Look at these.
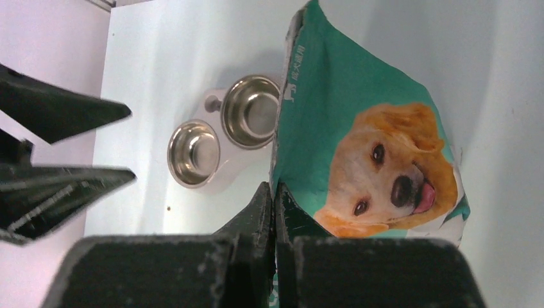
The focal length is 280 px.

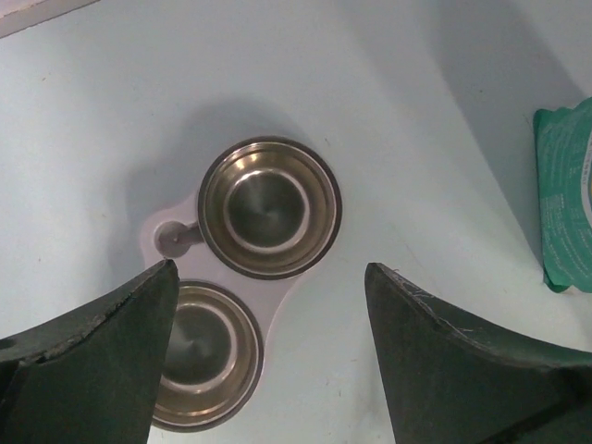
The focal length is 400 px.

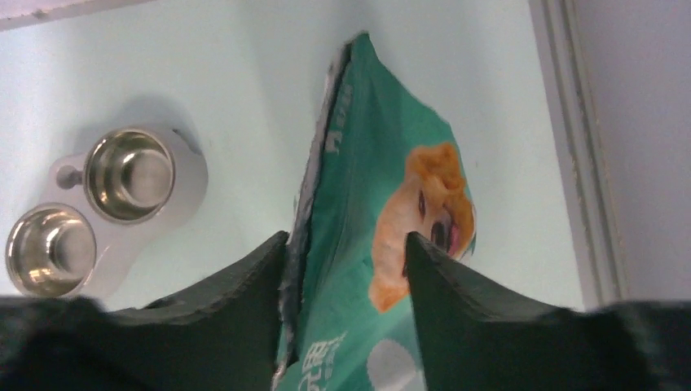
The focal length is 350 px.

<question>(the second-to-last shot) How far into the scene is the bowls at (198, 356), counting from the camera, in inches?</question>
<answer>Approximately 15.0in.</answer>
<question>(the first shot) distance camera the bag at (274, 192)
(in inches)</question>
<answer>Approximately 4.9in.</answer>
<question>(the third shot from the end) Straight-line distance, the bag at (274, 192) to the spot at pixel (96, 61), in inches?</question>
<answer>Approximately 34.9in.</answer>
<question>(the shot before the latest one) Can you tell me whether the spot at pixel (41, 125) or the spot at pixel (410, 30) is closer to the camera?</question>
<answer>The spot at pixel (41, 125).</answer>
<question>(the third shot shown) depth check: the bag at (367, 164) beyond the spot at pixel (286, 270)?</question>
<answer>Yes.</answer>
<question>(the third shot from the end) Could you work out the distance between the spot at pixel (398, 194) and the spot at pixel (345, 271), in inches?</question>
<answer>Approximately 7.5in.</answer>
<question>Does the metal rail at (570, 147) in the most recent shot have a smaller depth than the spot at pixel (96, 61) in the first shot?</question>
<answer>Yes.</answer>
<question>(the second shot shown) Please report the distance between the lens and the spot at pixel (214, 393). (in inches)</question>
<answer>Approximately 14.8in.</answer>
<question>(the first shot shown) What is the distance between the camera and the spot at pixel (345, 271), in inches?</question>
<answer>Approximately 1.2in.</answer>
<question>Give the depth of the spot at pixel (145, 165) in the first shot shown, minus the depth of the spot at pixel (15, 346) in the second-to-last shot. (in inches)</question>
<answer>23.5in.</answer>
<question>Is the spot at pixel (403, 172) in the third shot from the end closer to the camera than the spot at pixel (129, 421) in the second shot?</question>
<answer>No.</answer>
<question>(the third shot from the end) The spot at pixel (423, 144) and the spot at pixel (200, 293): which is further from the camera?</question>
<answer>The spot at pixel (423, 144).</answer>
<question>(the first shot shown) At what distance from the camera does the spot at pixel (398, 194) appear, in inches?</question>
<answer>Approximately 7.9in.</answer>
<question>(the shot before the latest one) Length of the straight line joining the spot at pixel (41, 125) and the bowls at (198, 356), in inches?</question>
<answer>Approximately 11.1in.</answer>
